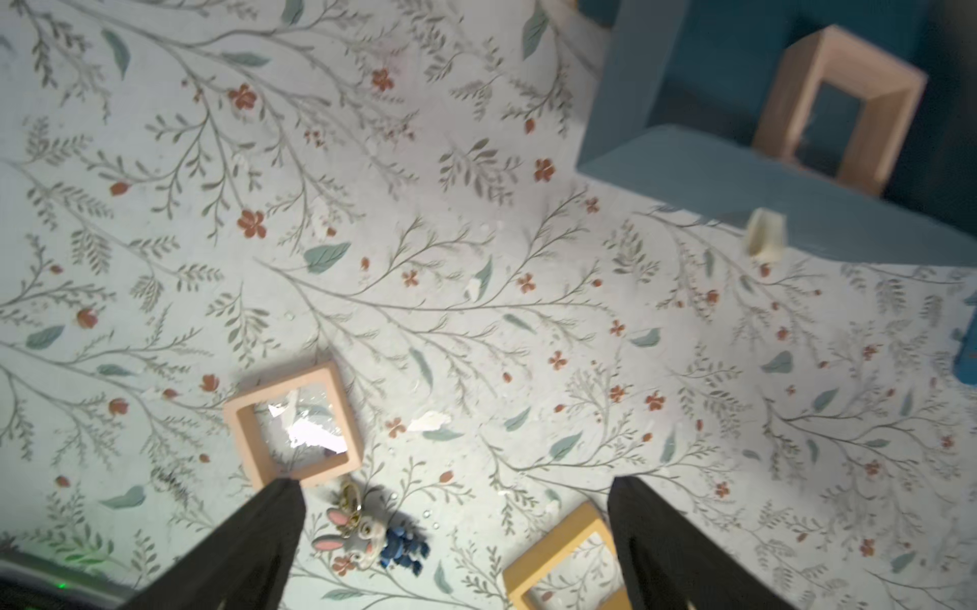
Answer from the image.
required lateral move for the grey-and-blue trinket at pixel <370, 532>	Left.
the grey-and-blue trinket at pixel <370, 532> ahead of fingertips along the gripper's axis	3 inches.
